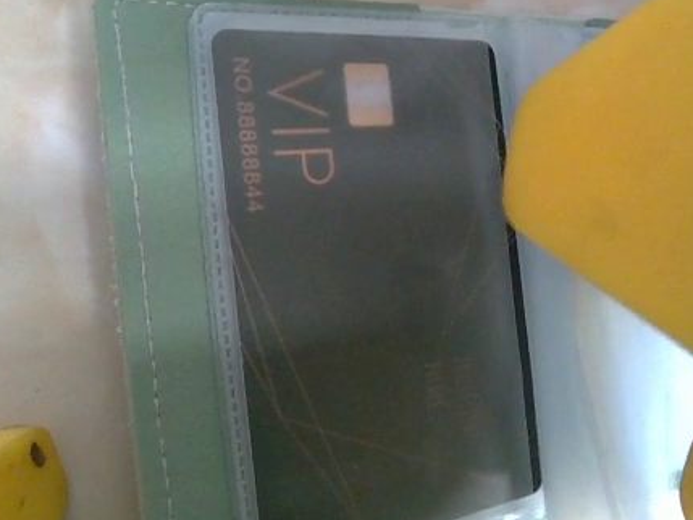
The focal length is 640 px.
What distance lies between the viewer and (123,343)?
0.309 feet

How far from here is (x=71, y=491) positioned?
98 mm

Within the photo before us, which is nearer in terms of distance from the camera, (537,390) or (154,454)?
(154,454)

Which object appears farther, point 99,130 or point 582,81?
point 99,130

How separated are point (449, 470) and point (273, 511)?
1.25 inches

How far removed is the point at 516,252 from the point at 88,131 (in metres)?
0.077

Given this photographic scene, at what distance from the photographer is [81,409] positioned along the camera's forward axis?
99 millimetres

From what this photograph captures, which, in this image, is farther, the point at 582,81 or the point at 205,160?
the point at 205,160

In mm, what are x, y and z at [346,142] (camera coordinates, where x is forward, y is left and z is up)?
(106, 0, 20)

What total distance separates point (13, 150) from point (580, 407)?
105mm

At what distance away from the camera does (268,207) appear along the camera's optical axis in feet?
0.331

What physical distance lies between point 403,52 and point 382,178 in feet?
0.076

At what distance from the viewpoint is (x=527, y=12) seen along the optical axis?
133 millimetres

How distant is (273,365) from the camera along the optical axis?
0.101 metres

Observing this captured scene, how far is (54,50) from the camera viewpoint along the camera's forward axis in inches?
3.90

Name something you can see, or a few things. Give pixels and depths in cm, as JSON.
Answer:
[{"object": "card", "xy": [373, 320], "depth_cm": 10.7}, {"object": "holder", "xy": [147, 320], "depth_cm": 9.5}]

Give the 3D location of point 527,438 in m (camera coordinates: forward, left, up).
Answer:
(0.119, -0.034, -0.033)

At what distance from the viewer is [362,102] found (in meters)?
0.108
